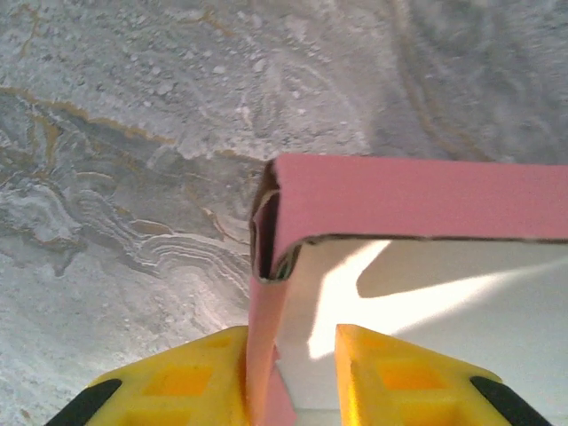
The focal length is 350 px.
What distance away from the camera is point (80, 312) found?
0.471ft

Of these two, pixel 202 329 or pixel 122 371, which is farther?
pixel 202 329

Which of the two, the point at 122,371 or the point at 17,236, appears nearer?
the point at 122,371

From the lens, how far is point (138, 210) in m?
0.14

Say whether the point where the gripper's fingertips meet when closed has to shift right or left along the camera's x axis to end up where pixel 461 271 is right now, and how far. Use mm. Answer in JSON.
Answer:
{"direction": "right", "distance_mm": 70}

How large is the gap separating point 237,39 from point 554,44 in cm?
12.9

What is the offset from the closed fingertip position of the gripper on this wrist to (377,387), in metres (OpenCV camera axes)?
(0.014, -0.005, -0.033)

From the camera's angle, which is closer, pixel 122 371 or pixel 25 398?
pixel 122 371

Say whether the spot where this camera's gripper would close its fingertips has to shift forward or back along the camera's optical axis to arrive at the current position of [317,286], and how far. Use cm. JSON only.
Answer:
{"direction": "forward", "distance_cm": 4.8}

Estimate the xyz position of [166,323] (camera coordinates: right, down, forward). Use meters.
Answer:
(-0.051, 0.046, 0.145)

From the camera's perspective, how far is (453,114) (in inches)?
5.60

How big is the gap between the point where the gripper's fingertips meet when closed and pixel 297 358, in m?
0.06

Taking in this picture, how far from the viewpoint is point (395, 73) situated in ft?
0.46

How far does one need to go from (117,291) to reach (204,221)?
0.05 m

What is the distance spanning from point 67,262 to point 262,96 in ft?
0.34

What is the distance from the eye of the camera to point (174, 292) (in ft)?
0.47

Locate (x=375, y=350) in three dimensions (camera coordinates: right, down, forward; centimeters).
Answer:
(1.9, 2.9, 7.4)

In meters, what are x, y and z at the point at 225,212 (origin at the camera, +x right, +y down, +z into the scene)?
(-0.025, 0.000, 0.142)

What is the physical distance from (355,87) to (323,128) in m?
0.02

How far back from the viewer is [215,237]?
0.469 ft

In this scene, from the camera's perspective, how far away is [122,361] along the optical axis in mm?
146

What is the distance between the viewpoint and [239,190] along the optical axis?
14.2cm

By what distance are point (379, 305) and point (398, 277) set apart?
0.01 meters

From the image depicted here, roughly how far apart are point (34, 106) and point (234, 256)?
3.88 inches

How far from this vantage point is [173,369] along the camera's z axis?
7.0 cm
